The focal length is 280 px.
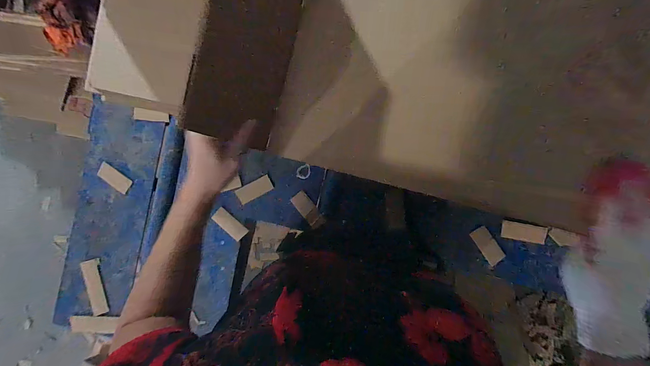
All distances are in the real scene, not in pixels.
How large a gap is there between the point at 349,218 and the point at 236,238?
259 millimetres

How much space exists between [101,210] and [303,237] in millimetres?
470

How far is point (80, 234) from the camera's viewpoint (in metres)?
0.624

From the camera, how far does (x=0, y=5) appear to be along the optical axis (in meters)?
0.968

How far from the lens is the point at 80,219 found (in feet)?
2.052

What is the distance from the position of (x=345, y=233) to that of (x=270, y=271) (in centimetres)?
32.2

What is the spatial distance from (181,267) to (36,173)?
2.458 meters

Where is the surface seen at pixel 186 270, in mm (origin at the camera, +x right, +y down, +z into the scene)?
(-180, 113, 359)

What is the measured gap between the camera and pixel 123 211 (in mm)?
648

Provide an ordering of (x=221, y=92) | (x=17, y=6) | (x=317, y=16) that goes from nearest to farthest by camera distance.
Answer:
1. (x=221, y=92)
2. (x=317, y=16)
3. (x=17, y=6)

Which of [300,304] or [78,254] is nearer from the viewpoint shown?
[300,304]

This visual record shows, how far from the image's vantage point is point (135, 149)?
0.637 m

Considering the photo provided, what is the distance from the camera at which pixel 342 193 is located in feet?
1.932

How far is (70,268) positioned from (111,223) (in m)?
0.130

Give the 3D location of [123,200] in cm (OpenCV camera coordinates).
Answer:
(-47.2, 4.2, 64.7)

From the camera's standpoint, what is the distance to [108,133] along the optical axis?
62.0 cm

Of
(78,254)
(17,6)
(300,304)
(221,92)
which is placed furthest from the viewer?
(17,6)

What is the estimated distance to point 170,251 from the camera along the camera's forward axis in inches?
13.22

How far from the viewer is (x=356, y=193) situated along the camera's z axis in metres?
0.580

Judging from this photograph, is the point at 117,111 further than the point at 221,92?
Yes

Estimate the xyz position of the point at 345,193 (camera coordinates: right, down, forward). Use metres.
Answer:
(0.044, 0.022, 0.587)

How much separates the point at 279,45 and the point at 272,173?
29.3cm

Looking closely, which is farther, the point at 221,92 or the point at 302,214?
the point at 302,214
